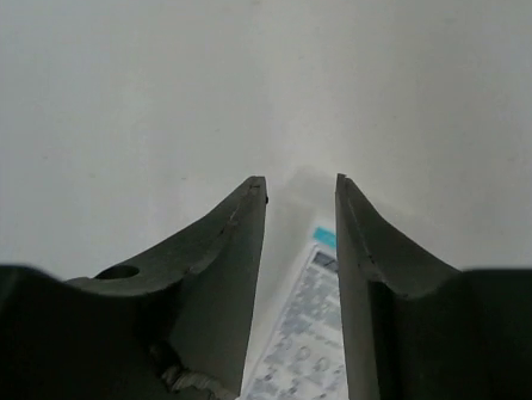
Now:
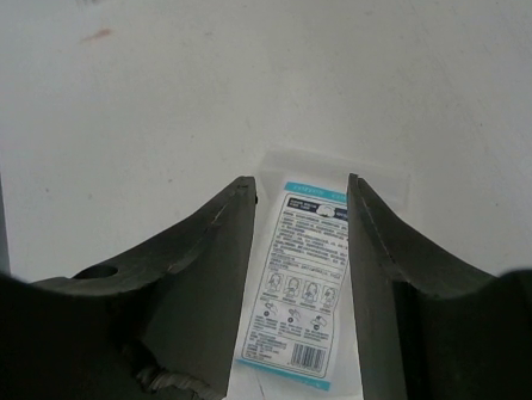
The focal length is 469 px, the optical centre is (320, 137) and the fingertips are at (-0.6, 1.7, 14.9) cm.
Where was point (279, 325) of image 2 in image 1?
[279, 393]
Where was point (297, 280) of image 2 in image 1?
[308, 350]
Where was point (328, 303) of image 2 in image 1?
[336, 381]
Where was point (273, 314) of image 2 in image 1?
[276, 379]
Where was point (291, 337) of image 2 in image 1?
out of view
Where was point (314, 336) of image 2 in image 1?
out of view
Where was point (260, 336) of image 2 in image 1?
[257, 399]
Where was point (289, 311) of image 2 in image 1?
[293, 380]
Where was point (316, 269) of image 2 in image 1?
[331, 342]
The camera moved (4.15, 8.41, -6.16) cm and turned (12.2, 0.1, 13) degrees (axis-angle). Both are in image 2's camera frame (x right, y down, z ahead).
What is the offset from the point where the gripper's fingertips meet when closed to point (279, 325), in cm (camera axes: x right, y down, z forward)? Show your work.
Match in image 1: (279, 393)
Lens distortion: small
With the camera's turn undone = (279, 393) rotated by (-12.2, -0.1, -13) degrees = (352, 545)
Parallax in y = 545 - 325 = 220 px
Pixels from centre = 545 - 137 = 408 px
Depth = (focal length * move down - pixels from centre * move ahead) / parallax = (469 * 8.41 - 408 * (-6.16)) / 220 = (3944.29 - (-2513.28)) / 220 = 6457.57 / 220 = 29.4 cm
Right of the camera = (x - centre x) * depth / focal length = (279 - 320) * 29.4 / 469 = -2.6 cm
Down from the camera = (y - centre y) * depth / focal length = (325 - 137) * 29.4 / 469 = 11.8 cm
Offset = (right, down, depth) - fingertips = (-2.6, 11.8, 29.4) - (-0.6, 1.7, 14.9) = (-2.0, 10.1, 14.5) cm
Between the fingers? no
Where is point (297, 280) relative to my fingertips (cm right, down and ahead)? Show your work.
Match in image 1: (308, 350)
Lens distortion: small
With the camera's turn undone = (308, 350) rotated by (-12.2, -0.1, -13) degrees = (373, 482)
Parallax in y = 482 - 280 = 202 px
Pixels from centre = 482 - 137 = 345 px
Depth = (focal length * move down - pixels from centre * move ahead) / parallax = (469 * 8.41 - 345 * (-6.16)) / 202 = (3944.29 - (-2125.2)) / 202 = 6069.49 / 202 = 30.0 cm
Right of the camera = (x - centre x) * depth / focal length = (297 - 320) * 30.0 / 469 = -1.5 cm
Down from the camera = (y - centre y) * depth / focal length = (280 - 137) * 30.0 / 469 = 9.1 cm
Offset = (right, down, depth) - fingertips = (-1.5, 9.1, 30.0) - (-0.6, 1.7, 14.9) = (-0.9, 7.4, 15.1) cm
Between the fingers? no
